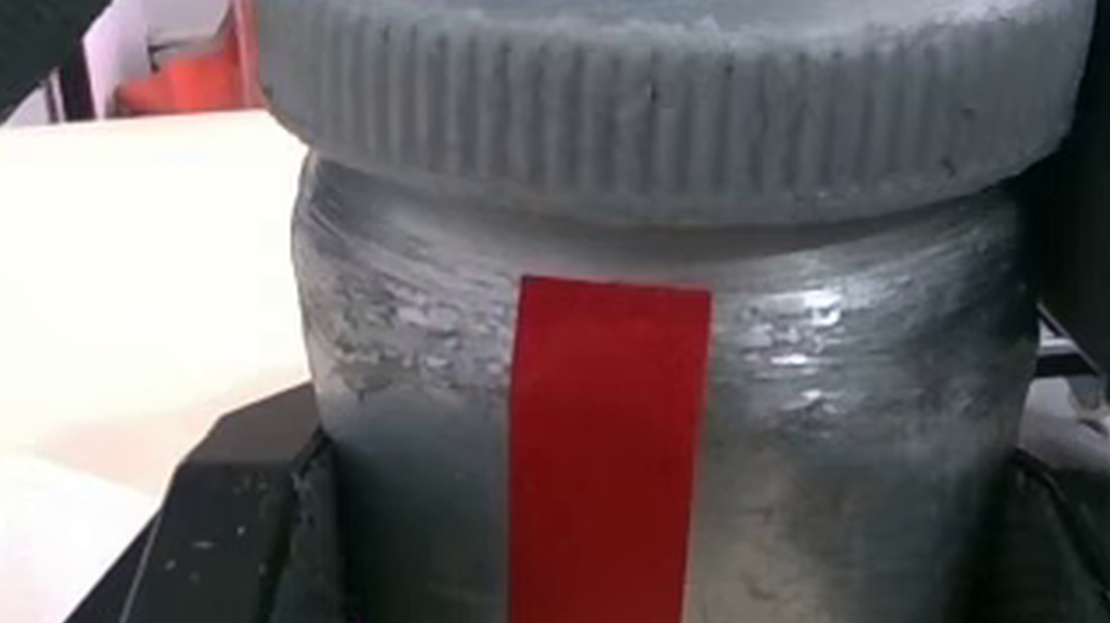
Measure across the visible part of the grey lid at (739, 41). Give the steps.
Actual size ≈ 4.2 cm
Endpoints: (256, 33), (1082, 48)
Size in pixels = √((1082 - 256)² + (48 - 33)²) = 826 px
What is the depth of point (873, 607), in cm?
7.7
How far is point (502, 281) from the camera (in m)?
0.069
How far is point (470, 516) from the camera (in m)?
0.076
